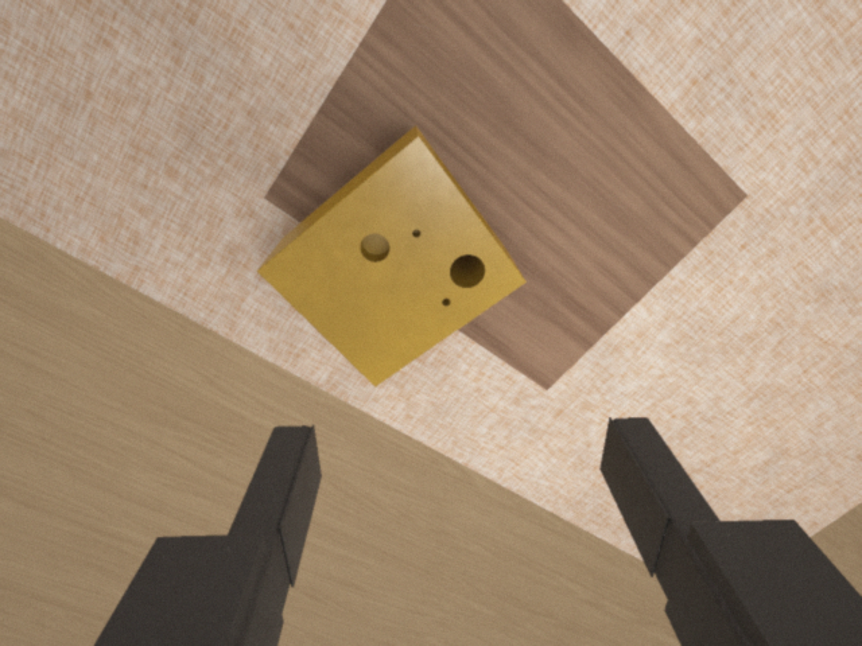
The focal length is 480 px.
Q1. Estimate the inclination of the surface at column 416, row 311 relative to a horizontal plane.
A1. ~0 deg

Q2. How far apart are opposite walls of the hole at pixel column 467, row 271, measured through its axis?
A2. ~2.4 centimeters

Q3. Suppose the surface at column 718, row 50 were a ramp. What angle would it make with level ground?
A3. ~0 deg

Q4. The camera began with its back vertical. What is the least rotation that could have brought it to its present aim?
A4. ~63 deg

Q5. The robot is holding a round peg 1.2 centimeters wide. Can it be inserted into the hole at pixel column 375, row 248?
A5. Yes

